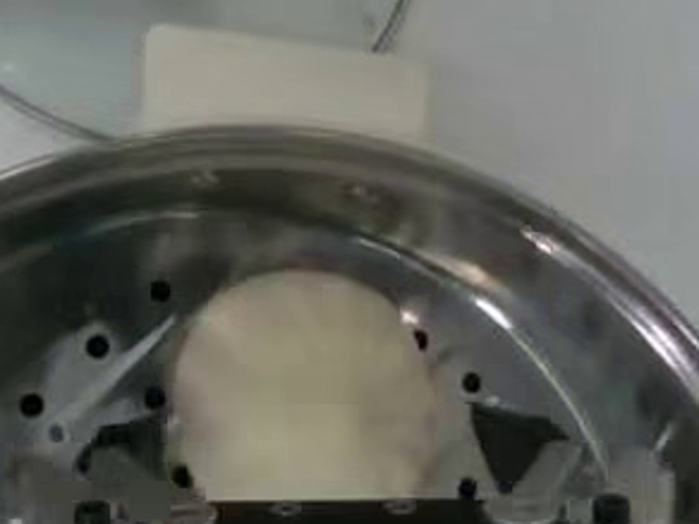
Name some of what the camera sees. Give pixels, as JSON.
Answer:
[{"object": "baozi", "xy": [305, 395]}]

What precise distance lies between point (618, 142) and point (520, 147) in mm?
65

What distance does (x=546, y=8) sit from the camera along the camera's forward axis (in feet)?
1.54

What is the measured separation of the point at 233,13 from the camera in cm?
41.1

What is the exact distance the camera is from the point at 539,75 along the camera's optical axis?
46.0 cm

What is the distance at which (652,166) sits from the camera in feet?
1.56

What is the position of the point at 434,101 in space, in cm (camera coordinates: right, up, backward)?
(4.6, 8.8, -43.6)

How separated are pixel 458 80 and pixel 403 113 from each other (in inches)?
8.83

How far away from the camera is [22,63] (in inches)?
14.90

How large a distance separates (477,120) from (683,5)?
0.542 feet

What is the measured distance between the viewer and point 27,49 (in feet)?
1.25

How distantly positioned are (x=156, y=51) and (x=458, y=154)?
24.9 centimetres

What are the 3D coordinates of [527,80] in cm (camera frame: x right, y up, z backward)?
(10.1, 10.4, -45.7)

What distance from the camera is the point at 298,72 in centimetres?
21.8

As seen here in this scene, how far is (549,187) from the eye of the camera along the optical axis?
449 millimetres
